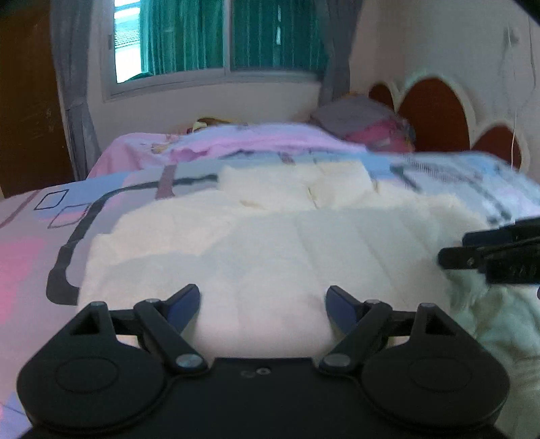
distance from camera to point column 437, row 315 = 7.7 cm
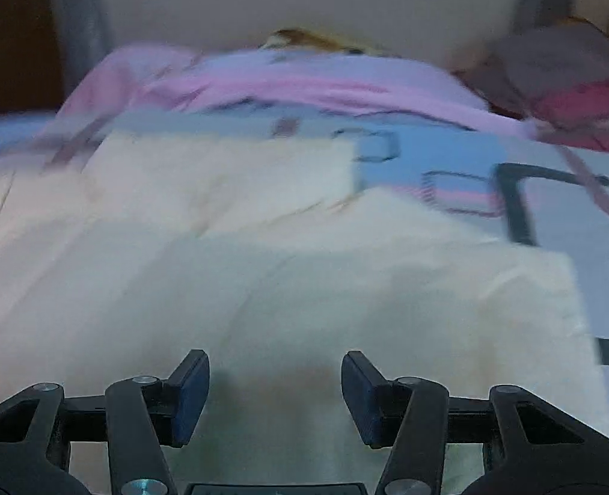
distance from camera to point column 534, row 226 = 33.4 cm
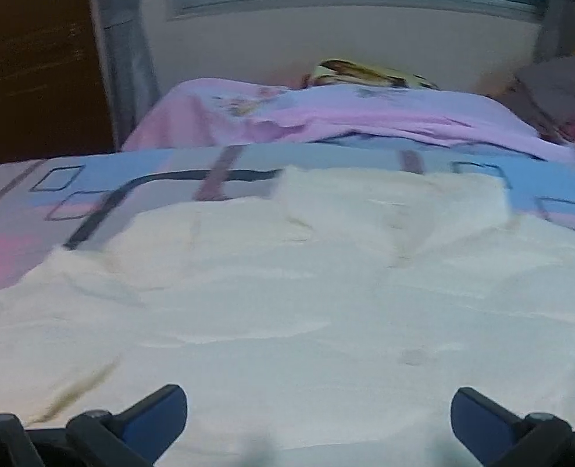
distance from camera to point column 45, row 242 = 40.5 cm
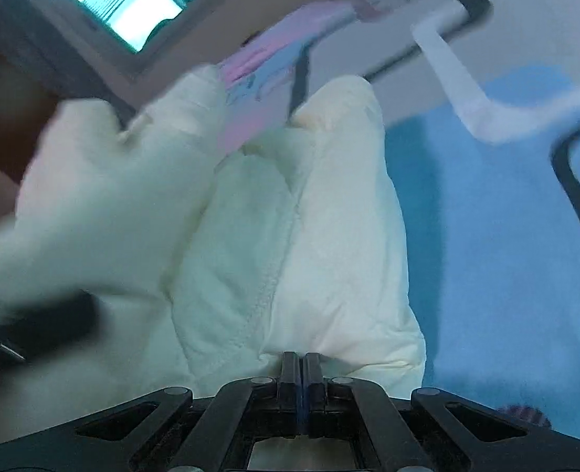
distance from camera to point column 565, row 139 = 14.5 cm
